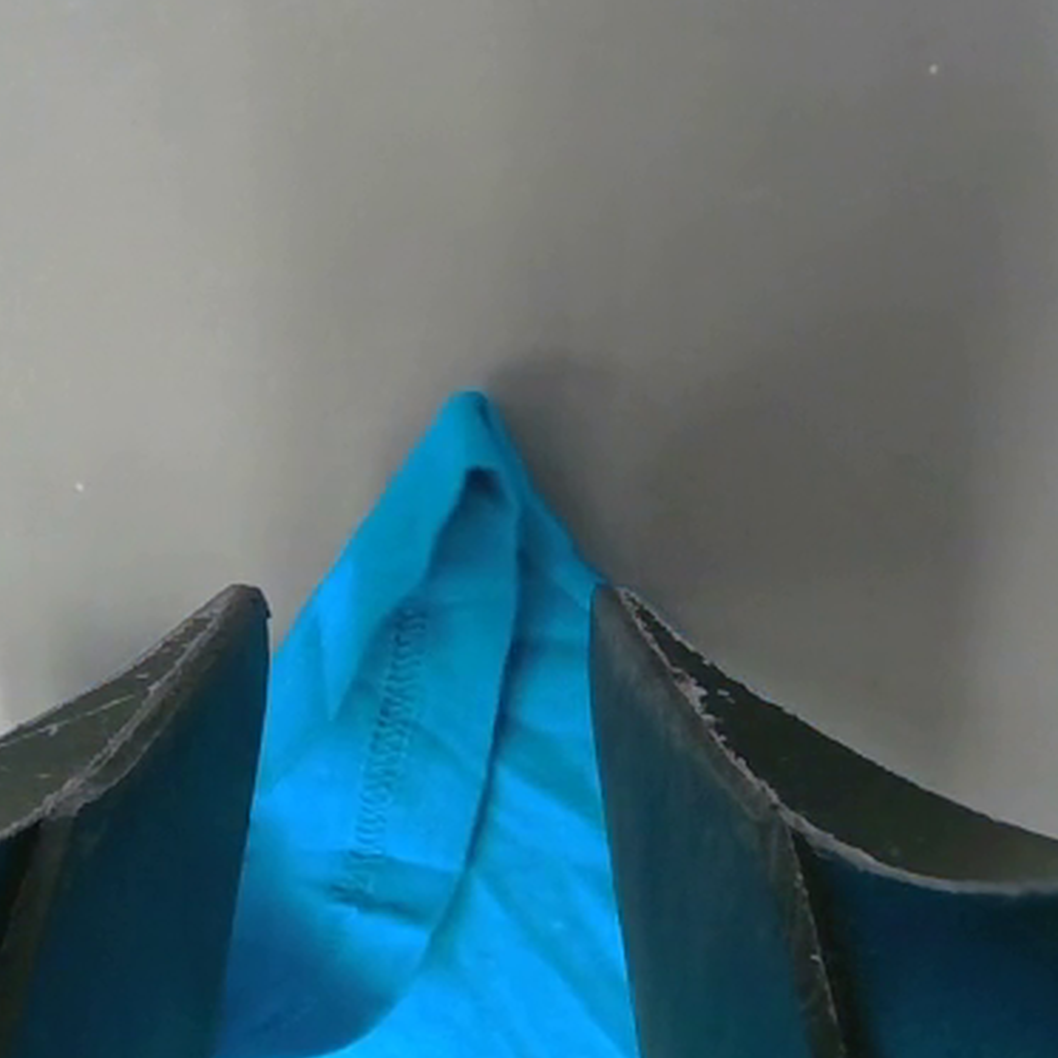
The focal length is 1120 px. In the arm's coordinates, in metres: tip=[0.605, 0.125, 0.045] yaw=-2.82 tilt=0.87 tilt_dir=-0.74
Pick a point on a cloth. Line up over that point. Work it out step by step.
Cloth: pixel (426, 965)
Where the gripper would land: (460, 592)
Gap right in the picture: about -0.007 m
Gap up in the picture: about -0.062 m
Picture right, in the arm's axes = (cos(yaw), sin(yaw)) = (cos(-2.82), sin(-2.82)) = (-0.949, -0.316)
Picture up, in the arm's axes = (-sin(yaw), cos(yaw)) = (0.316, -0.949)
Move = gap right * picture right + gap up * picture up = -0.007 * (-0.949, -0.316) + (-0.062) * (0.316, -0.949) = (-0.013, 0.061) m
Goal = tip + move = (0.605, 0.125) + (-0.013, 0.061) = (0.592, 0.186) m
Length of the move = sqrt((-0.013)^2 + 0.061^2) = 0.062 m
Lined up before moving (within 0.02 m)? 0.062 >= 0.02, so no
